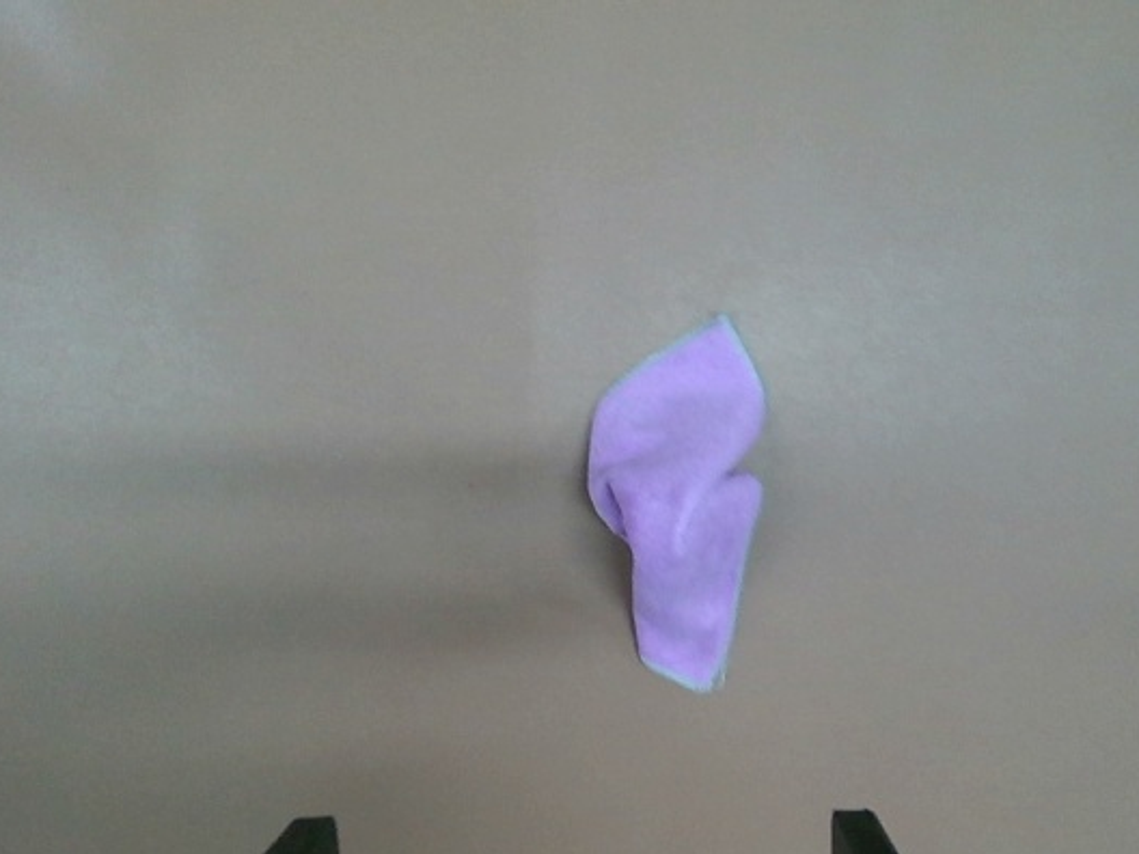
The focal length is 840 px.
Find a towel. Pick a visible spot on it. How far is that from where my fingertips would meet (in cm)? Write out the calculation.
Where the fingertips would meet: pixel (591, 824), depth ≈ 16.4 cm
Towel: pixel (684, 503), depth ≈ 44.8 cm
Forward = object depth − fingertip depth = 44.8 − 16.4 = 28.4 cm
Right of the fingertips ≈ 3.2 cm
Down from the fingertips ≈ -6.9 cm
Straight-line distance = √(forward² + right² + down²) = √(28.4² + 3.2² + (-6.9)²) = 29.4 cm
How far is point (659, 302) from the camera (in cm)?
50.9
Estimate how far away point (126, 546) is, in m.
0.527
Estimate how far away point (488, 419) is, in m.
0.519
